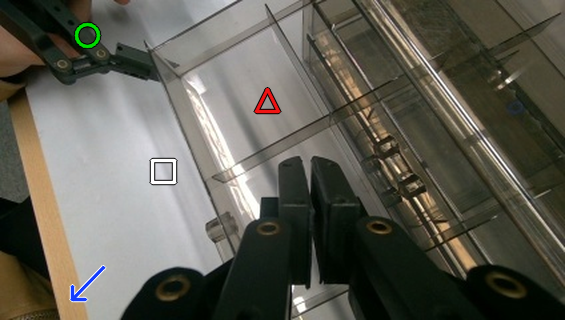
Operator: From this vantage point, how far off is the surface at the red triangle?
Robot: 23.4 centimetres
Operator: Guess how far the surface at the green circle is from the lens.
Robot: 18.0 centimetres
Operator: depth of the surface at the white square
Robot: 22.3 centimetres
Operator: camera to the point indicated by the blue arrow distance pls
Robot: 22.2 centimetres
